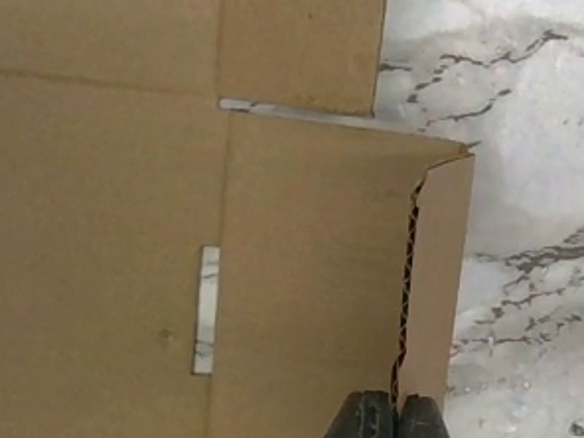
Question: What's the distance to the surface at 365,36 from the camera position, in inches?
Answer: I'd say 7.3 inches.

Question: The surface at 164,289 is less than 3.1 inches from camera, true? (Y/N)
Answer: N.

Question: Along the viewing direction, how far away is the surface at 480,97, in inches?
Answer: 7.4 inches or so.

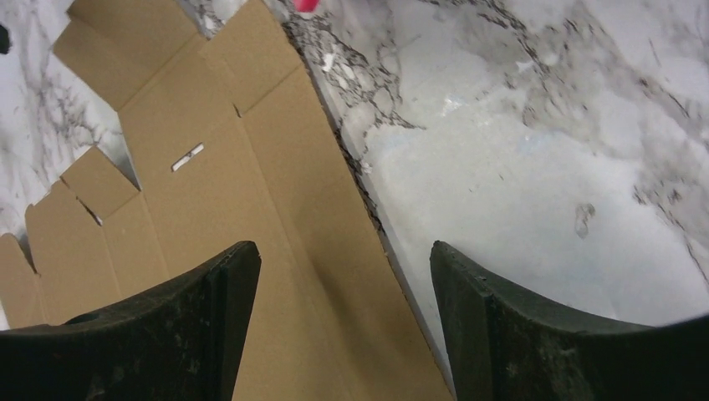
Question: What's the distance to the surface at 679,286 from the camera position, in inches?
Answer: I'd say 4.7 inches.

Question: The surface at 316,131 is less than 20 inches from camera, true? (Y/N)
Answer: Y.

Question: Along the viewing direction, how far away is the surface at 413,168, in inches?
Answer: 6.2 inches or so.

